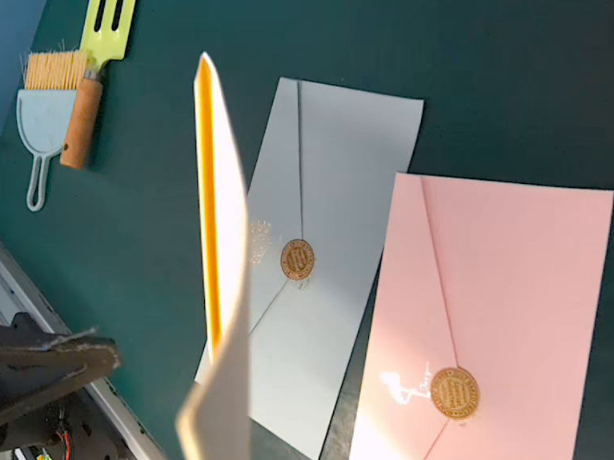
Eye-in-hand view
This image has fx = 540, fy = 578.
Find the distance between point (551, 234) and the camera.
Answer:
11.8in
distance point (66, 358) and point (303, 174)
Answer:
8.7in
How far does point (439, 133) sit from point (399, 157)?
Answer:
1.0in
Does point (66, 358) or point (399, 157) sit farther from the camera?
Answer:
point (399, 157)
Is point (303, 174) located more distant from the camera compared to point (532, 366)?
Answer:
yes
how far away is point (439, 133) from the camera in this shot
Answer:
13.2in
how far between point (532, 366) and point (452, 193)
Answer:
3.8in
